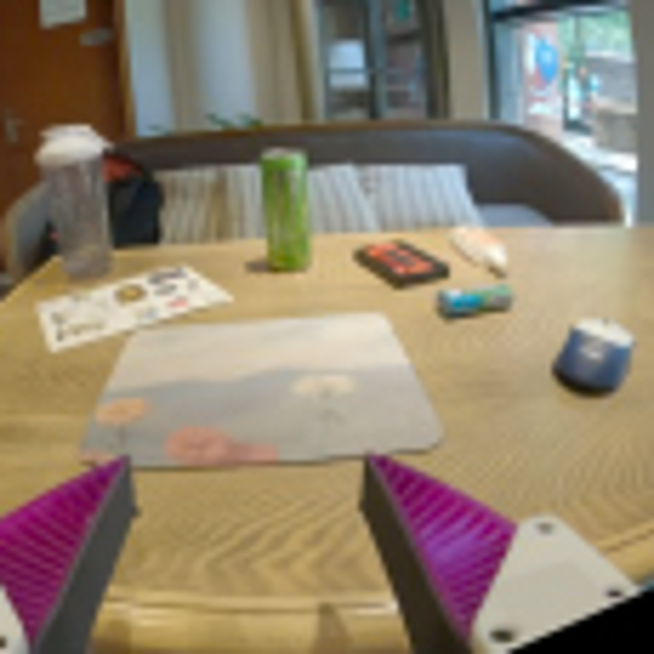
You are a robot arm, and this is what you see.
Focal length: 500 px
[INFO] the spot at pixel <406, 2> distance to camera: 2.5 m
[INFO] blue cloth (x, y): Blue cloth not visible
[INFO] measured depth of the spot at pixel <554, 179>: 1.4 m
